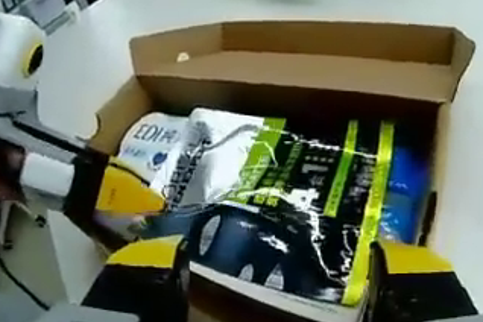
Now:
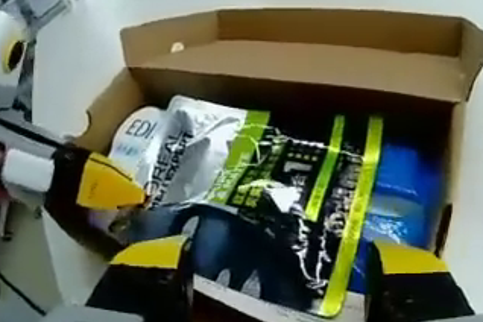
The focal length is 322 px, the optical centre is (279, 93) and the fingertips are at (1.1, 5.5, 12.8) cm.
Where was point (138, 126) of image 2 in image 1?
[146, 130]
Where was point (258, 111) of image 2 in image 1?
[274, 118]
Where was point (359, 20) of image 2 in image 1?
[357, 32]
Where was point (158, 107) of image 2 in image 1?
[165, 112]
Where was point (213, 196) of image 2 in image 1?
[233, 197]
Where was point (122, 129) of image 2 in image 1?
[130, 133]
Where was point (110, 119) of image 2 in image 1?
[118, 123]
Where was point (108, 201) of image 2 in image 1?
[128, 205]
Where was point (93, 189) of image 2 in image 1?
[112, 194]
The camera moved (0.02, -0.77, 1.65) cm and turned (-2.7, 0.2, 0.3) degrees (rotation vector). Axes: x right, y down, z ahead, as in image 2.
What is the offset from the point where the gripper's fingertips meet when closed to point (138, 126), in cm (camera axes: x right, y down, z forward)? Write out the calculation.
Same point in image 1: (146, 130)
Lens distortion: large, but it mostly cancels out here
With the camera's turn undone = (146, 130) rotated by (2.7, -0.2, -0.3) degrees = (145, 115)
Shift in y = 115 - 126 = -11 px
Pixels from centre = 115 - 93 = 22 px
Depth = (focal length * move down - pixels from centre * move ahead) / shift = (322 * (-0.77) - 22 * 1.65) / (-11) = (-247.94 - 36.3) / (-11) = -284.24 / (-11) = 25.8 cm
Right of the camera ≈ -12.1 cm
Down from the camera ≈ 2.8 cm
From the fingertips = (right, down, depth) - fingertips = (-12.1, 2.8, 25.8) - (1.1, 5.5, 12.8) = (-13.2, -2.7, 13.0) cm
Between the fingers? no
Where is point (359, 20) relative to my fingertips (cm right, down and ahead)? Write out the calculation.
Same point in image 1: (357, 32)
Lens distortion: small
With the camera's turn undone = (357, 32) rotated by (2.7, -0.2, -0.3) degrees = (356, 16)
Shift in y = 16 - 20 = -4 px, too small to triangulate
Depth ≈ 31.9 cm
Right of the camera ≈ 8.2 cm
Down from the camera ≈ -7.6 cm
From the fingertips = (right, down, depth) - fingertips = (8.2, -7.6, 31.9) - (1.1, 5.5, 12.8) = (7.1, -13.1, 19.1) cm
Between the fingers? no
